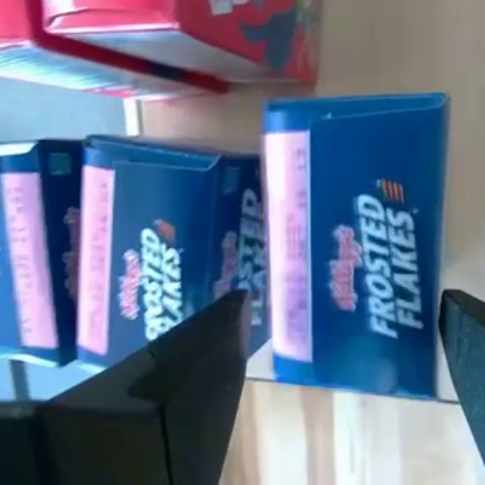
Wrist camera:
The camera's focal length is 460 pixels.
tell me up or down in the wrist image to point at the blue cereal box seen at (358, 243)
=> Up
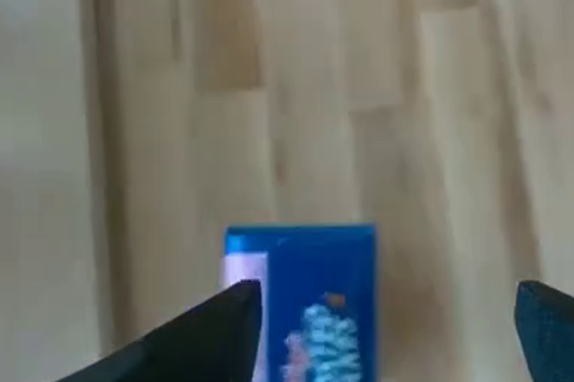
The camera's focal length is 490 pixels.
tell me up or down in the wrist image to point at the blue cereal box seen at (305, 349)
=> Down
